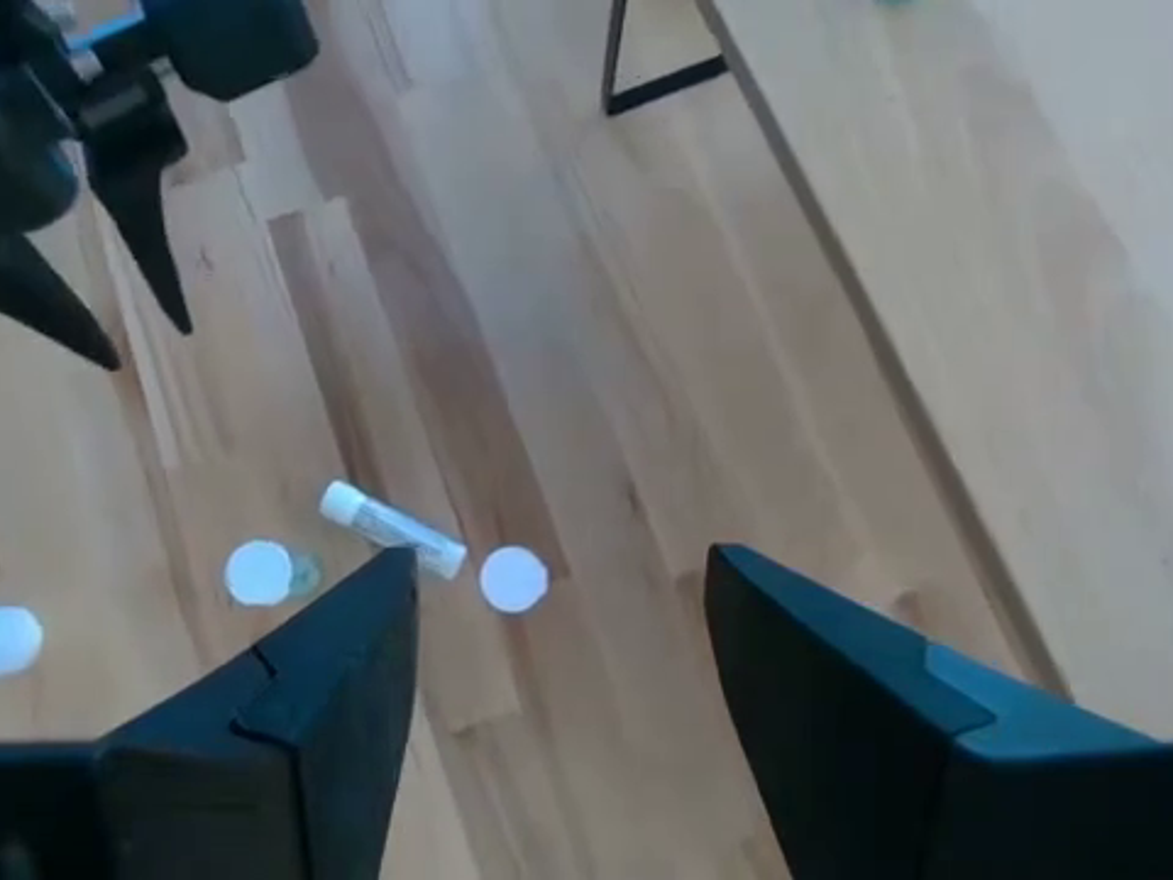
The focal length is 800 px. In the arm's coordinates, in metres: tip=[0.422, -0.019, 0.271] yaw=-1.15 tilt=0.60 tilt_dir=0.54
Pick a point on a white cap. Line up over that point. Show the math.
White cap: at (514, 575)
Going straight down, the gripper lands at: (573, 615)
Error right in the image ≈ -0.024 m
Error up in the image ≈ 0.015 m
Image right, in the arm's axes = (cos(yaw), sin(yaw)) = (cos(-1.15), sin(-1.15)) = (0.408, -0.913)
Image up, in the arm's axes = (-sin(yaw), cos(yaw)) = (0.913, 0.408)
Move = error right × image right + error up × image up = -0.024 × (0.408, -0.913) + 0.015 × (0.913, 0.408) = (0.004, 0.028) m
Goal = tip + move = (0.422, -0.019) + (0.004, 0.028) = (0.426, 0.009) m
Distance to move = √(0.004² + 0.028²) = 0.028 m
Lined up before the move (within 0.02 m)? 0.028 ≥ 0.02, so no
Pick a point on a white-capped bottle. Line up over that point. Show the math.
White-capped bottle: at (350, 509)
Going straight down, the gripper lands at: (573, 615)
Error right in the image ≈ -0.108 m
Error up in the image ≈ 0.050 m
Image right, in the arm's axes = (cos(yaw), sin(yaw)) = (cos(-1.15), sin(-1.15)) = (0.408, -0.913)
Image up, in the arm's axes = (-sin(yaw), cos(yaw)) = (0.913, 0.408)
Move = error right × image right + error up × image up = -0.108 × (0.408, -0.913) + 0.050 × (0.913, 0.408) = (0.002, 0.119) m
Goal = tip + move = (0.422, -0.019) + (0.002, 0.119) = (0.424, 0.100) m
Distance to move = √(0.002² + 0.119²) = 0.119 m
Lined up before the move (within 0.02 m)? 0.119 ≥ 0.02, so no
